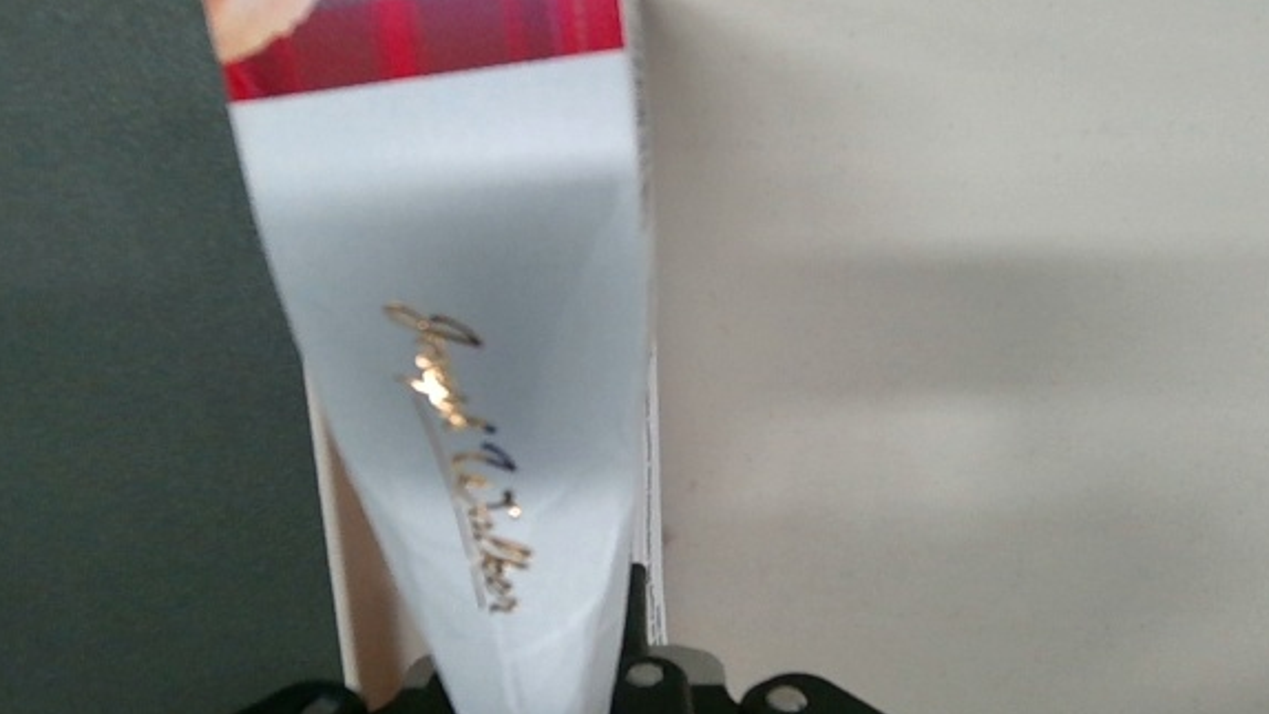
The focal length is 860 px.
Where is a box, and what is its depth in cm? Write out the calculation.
Position in the image: (452, 226)
Edges: (302, 350), (645, 319)
Apparent size = sqrt((645 - 302)^2 + (350 - 319)^2) = 344 px
Actual size: about 3.6 cm
Distance = focal length * actual size / apparent size = 860 * 3.6 / 344 = 9.0 cm
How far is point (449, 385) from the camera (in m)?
0.09
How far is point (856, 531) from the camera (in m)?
0.19
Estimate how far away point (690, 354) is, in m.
0.18
